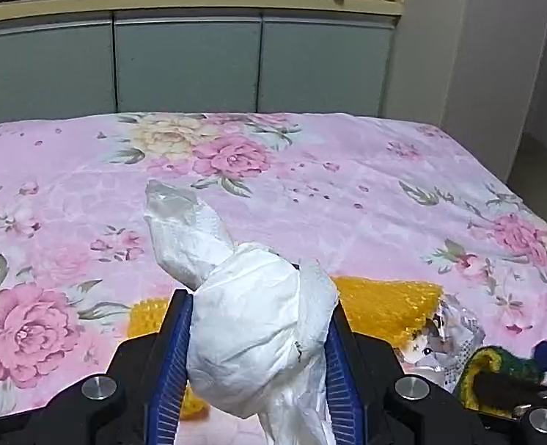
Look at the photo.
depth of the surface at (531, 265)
around 338 millimetres
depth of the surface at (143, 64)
around 1010 millimetres
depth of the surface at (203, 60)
around 1049 millimetres
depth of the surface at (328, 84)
around 1184 millimetres
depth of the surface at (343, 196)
around 414 millimetres
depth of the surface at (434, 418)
around 69 millimetres
